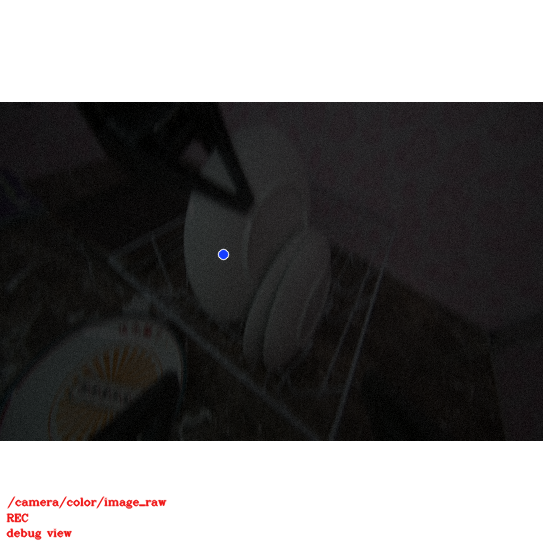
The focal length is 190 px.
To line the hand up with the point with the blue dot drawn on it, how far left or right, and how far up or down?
It needs 3.7 cm to the left and 2.8 cm up.
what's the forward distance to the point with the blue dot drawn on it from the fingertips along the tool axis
Estimated 8.8 cm.
